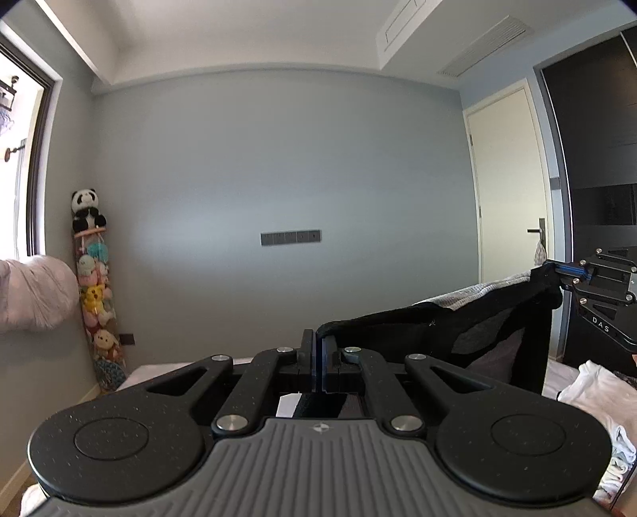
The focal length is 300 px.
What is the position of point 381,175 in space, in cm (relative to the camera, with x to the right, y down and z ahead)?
(46.9, -68.1, 215.2)

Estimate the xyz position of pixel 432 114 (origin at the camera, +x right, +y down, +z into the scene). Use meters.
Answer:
(0.991, -1.323, 2.224)

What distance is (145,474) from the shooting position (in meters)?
0.039

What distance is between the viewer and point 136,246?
1.803 meters

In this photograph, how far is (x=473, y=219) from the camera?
91.08 inches

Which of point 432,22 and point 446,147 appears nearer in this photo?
point 432,22

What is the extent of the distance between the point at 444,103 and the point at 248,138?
5.789ft

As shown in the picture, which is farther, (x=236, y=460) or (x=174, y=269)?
(x=174, y=269)

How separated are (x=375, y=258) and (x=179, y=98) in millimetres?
1945

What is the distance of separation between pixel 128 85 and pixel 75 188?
924 millimetres

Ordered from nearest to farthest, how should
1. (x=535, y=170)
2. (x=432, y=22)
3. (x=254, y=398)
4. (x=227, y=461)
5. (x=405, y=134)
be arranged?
(x=227, y=461), (x=254, y=398), (x=432, y=22), (x=535, y=170), (x=405, y=134)

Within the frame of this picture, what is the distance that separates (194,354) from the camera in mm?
1925

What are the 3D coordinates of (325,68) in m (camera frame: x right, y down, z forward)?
(0.042, -1.583, 2.009)

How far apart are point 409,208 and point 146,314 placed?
2.118 meters

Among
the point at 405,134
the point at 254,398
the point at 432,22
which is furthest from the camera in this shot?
the point at 405,134

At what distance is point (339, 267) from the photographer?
82.79 inches

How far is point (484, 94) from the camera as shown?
75.73 inches

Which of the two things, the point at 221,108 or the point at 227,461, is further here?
the point at 221,108

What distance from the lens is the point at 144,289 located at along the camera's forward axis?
6.020 ft

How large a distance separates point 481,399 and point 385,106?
251.7 centimetres

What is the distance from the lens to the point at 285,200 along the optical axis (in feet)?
6.648

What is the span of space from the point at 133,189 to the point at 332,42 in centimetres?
194.3

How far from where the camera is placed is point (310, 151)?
2046 millimetres
